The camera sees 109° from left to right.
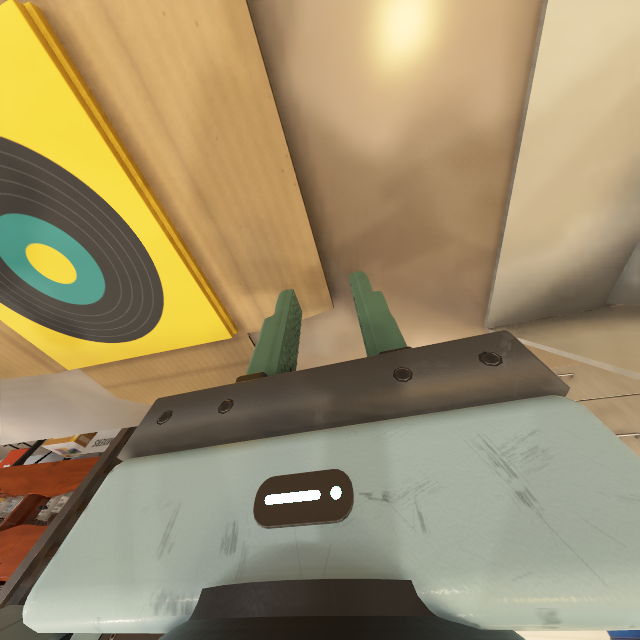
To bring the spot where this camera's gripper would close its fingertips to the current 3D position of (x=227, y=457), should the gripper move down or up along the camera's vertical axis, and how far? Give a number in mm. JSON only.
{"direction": "down", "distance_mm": 49}

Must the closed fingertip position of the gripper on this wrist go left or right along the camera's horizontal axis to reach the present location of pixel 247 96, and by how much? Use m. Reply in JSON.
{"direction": "left", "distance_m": 0.037}

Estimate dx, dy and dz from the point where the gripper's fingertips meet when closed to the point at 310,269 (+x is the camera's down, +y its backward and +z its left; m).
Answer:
(-0.018, -0.005, 0.010)

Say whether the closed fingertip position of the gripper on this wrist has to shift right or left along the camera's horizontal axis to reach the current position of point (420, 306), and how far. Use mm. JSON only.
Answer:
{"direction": "right", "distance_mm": 79}

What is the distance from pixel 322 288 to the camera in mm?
165

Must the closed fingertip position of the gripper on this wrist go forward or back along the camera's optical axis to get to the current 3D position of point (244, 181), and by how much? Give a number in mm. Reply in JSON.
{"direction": "back", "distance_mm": 23}

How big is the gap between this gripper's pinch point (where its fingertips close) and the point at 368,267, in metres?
0.041

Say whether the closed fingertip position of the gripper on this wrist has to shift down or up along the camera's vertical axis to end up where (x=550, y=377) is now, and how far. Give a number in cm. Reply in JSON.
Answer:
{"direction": "down", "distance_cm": 3.0}

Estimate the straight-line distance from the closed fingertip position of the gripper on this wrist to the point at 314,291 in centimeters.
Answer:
1.8

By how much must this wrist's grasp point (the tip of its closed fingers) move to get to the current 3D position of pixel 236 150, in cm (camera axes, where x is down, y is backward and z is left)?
(-7.3, 3.1, 4.7)

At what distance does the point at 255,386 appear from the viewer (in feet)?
0.226

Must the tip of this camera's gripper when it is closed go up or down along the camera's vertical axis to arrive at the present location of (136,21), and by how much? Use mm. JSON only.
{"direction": "up", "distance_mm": 110}

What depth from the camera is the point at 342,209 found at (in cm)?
14.3

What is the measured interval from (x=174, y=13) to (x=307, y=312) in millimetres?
157

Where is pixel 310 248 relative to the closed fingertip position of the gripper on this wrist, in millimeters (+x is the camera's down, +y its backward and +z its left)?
(-29, 4, 9)

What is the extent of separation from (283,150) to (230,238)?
0.204 feet

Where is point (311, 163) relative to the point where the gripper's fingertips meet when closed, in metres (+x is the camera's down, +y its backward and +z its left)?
(-0.072, 0.022, 0.008)

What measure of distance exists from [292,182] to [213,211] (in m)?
0.054

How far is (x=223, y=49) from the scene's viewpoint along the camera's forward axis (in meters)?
0.098

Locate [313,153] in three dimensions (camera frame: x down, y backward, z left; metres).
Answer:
(-0.093, -0.127, 0.004)
